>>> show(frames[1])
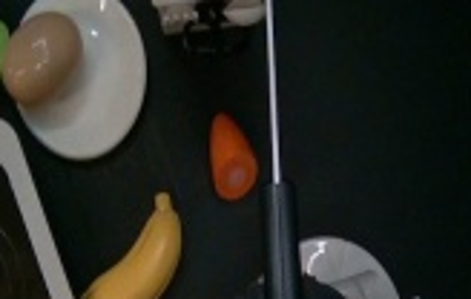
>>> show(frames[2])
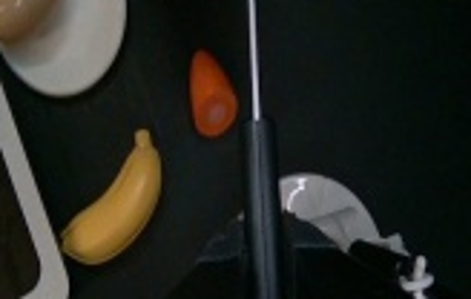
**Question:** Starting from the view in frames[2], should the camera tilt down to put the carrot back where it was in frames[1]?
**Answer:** no

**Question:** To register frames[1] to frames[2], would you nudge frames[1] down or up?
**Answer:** up

